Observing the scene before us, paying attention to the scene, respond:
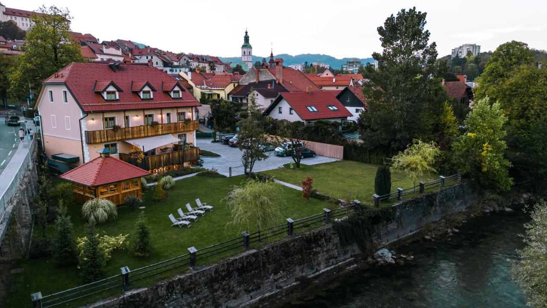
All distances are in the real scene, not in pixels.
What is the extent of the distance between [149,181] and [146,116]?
6873mm

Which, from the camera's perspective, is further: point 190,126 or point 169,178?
point 190,126

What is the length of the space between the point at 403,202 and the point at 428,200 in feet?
10.2

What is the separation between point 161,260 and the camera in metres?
15.2

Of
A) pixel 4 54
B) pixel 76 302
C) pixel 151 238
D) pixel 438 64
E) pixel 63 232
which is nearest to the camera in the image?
pixel 76 302

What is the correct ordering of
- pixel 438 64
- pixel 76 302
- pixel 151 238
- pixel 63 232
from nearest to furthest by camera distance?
1. pixel 76 302
2. pixel 63 232
3. pixel 151 238
4. pixel 438 64

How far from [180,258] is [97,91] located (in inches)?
769

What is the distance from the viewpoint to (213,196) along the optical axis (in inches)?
957

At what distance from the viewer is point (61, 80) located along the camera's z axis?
92.4ft

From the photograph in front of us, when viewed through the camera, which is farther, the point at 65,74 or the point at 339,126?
the point at 339,126

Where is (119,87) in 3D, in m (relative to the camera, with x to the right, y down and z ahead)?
(-13.21, -5.66, 29.55)

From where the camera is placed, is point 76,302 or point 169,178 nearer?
point 76,302

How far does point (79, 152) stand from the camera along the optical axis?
28469mm

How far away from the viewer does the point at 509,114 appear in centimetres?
3647

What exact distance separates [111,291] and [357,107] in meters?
43.8

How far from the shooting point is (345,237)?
19.5m

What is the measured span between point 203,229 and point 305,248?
560 centimetres

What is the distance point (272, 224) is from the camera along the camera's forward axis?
17.2 m

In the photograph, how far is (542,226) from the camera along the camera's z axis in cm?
1296

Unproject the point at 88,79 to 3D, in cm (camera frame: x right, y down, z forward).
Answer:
(-1552, -621, 2888)

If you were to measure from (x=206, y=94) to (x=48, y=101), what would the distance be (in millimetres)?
43723

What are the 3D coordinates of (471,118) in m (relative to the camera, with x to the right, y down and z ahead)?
(16.29, -2.94, 28.34)

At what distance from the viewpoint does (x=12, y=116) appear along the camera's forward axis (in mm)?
46688
